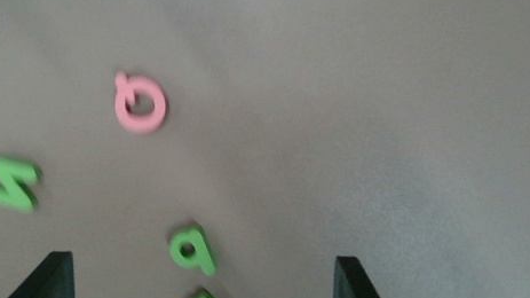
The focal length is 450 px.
In the camera on the hand, the pink round letter at 135,86 is how much up or down from the gripper center line?
[A] down: 7 cm
[B] up: 7 cm
[B]
Before grasping the green Z-like letter at 14,173, what lateral and vertical alignment move is needed?
[A] right: 13 cm and up: 1 cm
[B] left: 13 cm and up: 1 cm
[B]
Where does the pink round letter at 135,86 sit laterally compared with the fingertips?
[A] right: 5 cm
[B] left: 5 cm
[B]
Would a 9 cm advance of the TCP along its approach vector fall short of the pink round letter at 135,86?
[A] No
[B] Yes
[B]
